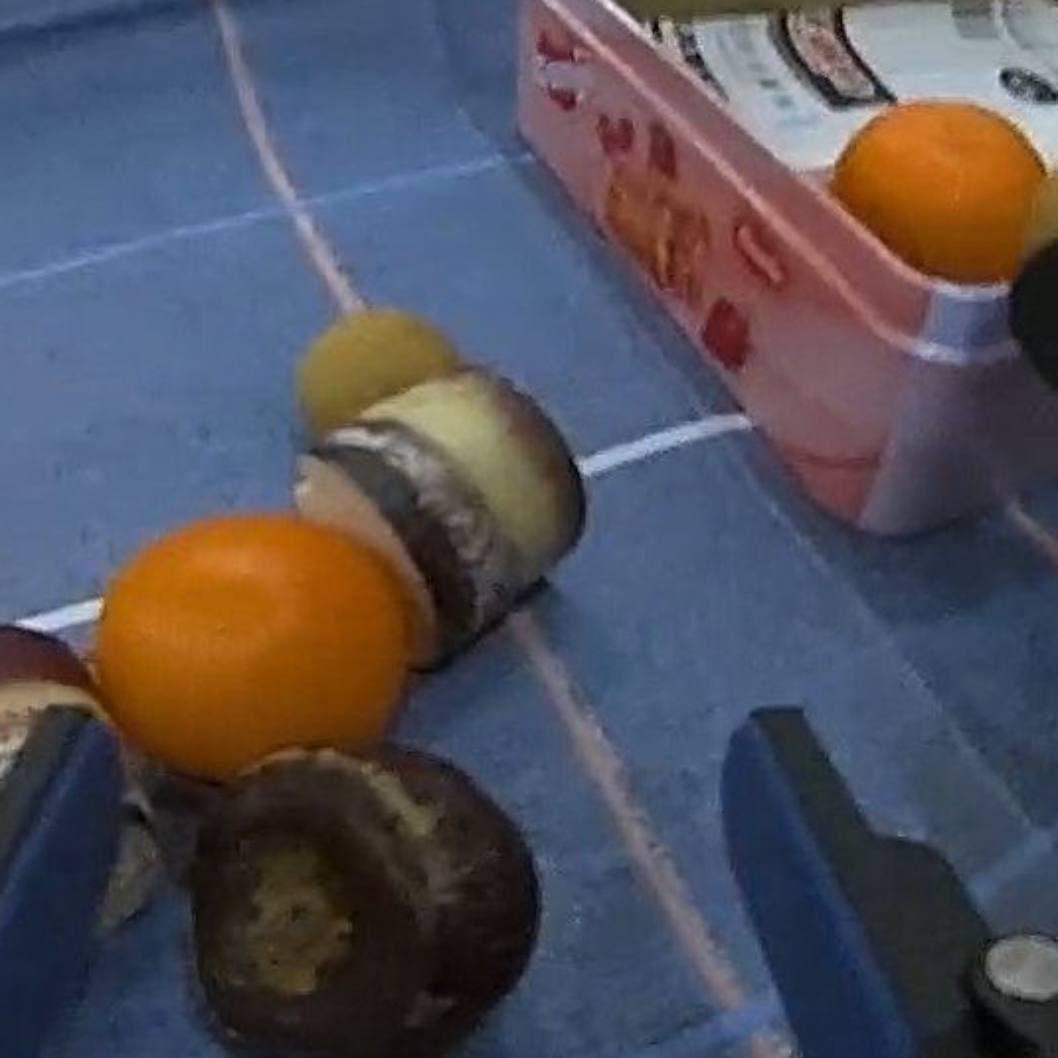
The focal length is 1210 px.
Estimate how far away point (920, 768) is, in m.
0.152
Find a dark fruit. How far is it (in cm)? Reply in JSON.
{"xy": [360, 888], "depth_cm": 11.6}
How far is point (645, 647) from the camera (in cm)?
17.1
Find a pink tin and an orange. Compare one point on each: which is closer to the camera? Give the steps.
Pink tin: pixel (888, 380), depth ≈ 16.8 cm
Orange: pixel (262, 629), depth ≈ 14.0 cm
Comparison: 14.0 < 16.8
Closer: orange
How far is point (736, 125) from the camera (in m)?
0.189
